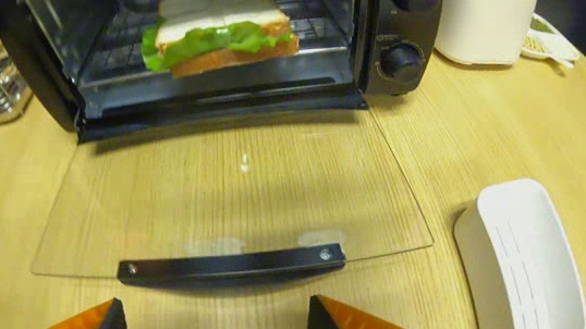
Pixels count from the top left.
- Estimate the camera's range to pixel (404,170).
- Approx. 0.289 m.
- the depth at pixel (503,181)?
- Approx. 0.282 m.
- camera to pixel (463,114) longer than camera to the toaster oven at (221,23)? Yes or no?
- Yes.
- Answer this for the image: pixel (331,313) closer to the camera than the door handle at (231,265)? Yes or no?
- Yes.
